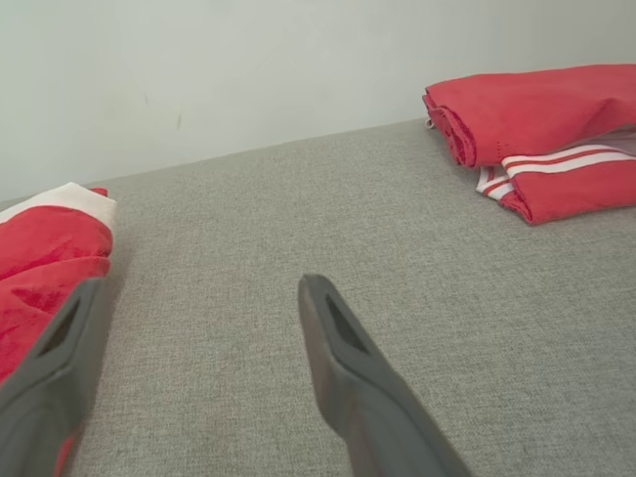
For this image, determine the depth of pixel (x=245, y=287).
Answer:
26.1 cm
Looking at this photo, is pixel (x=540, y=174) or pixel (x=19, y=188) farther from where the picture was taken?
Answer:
pixel (x=19, y=188)
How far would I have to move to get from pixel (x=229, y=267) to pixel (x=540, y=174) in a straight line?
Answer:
18.5 cm
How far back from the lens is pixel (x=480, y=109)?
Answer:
35.3 cm
